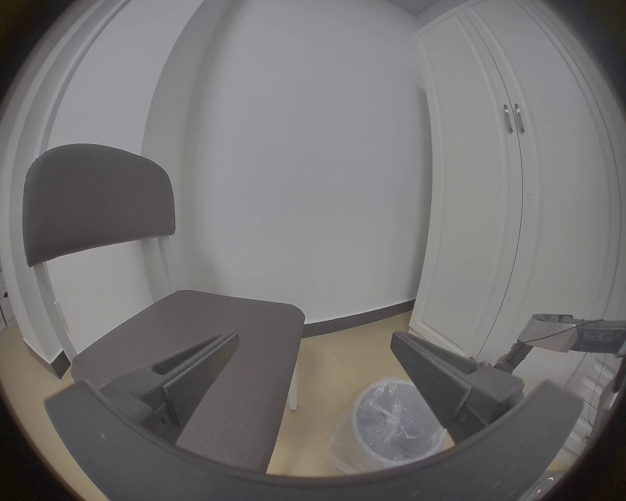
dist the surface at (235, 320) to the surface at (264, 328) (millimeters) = 67
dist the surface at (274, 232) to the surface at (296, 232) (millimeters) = 93
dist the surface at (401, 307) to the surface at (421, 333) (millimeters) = 332
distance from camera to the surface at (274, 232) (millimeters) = 687
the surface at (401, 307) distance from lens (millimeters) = 1037
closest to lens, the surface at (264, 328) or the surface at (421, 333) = surface at (264, 328)
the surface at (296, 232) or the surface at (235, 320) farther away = surface at (296, 232)
